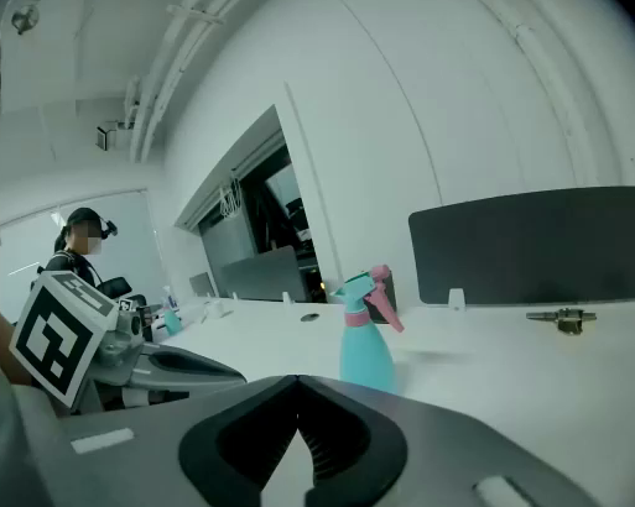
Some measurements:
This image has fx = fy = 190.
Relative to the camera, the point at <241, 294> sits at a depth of 108 centimeters.
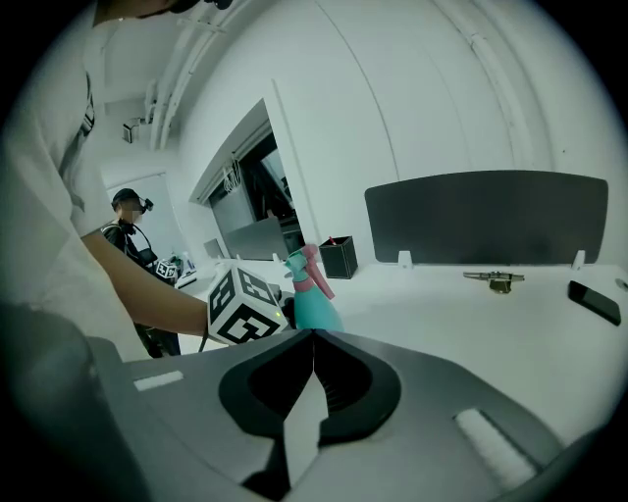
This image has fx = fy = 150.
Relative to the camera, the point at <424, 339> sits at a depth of 19 centimeters.
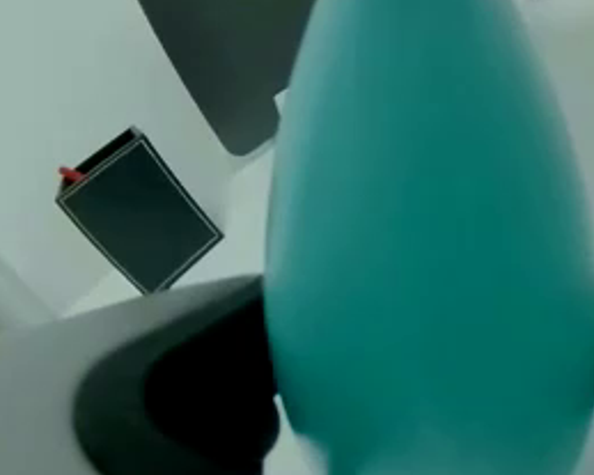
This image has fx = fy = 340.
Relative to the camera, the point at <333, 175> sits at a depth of 6 centimeters.
